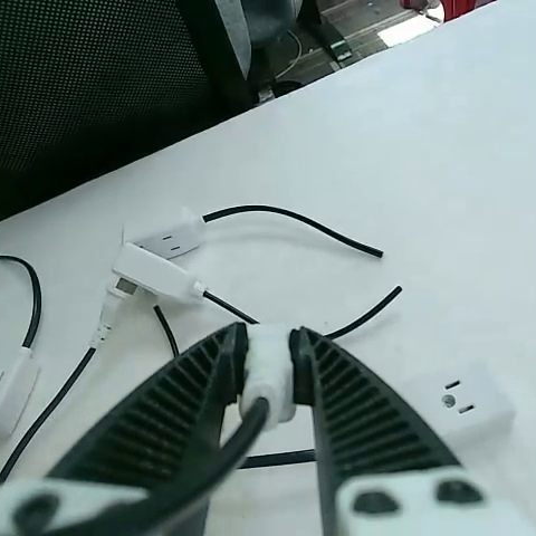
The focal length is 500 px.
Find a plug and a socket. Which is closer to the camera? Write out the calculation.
Plug: at (268, 381), depth ≈ 11.9 cm
Socket: at (469, 404), depth ≈ 22.5 cm
Depths: 11.9 < 22.5
Closer to the camera: plug
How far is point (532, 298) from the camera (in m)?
0.261
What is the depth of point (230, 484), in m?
0.252
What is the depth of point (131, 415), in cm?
9.6
